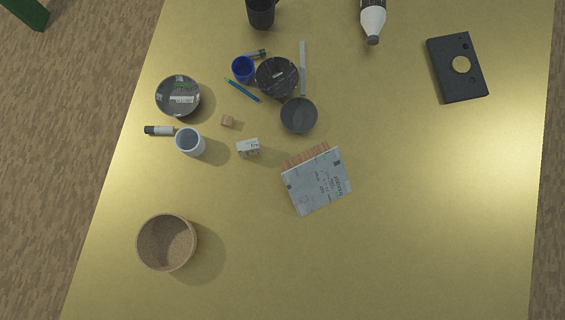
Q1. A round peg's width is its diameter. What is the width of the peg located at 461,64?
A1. Approx. 5 cm

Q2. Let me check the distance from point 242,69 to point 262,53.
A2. Approx. 6 cm

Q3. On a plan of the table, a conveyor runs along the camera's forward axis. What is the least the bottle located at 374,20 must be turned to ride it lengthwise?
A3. Approx. 0 deg

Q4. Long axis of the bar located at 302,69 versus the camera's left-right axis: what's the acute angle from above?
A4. Approx. 89 deg

